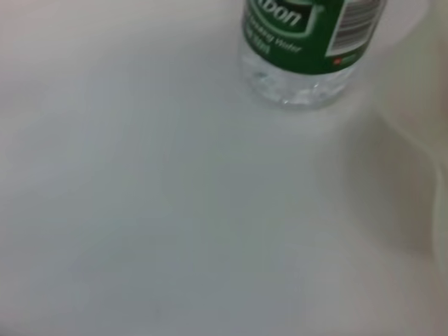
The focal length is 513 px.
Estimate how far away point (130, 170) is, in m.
0.242
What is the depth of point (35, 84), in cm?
26.3
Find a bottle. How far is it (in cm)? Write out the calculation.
Position in the image: (311, 48)
Opposite edges: (240, 54), (363, 54)
Span in pixels = 363 - 240 = 123 px
True span ~ 5.6 cm
Depth = focal length * true span / span in pixels = 513 * 5.6 / 123 = 23.4 cm
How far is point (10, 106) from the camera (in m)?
0.257
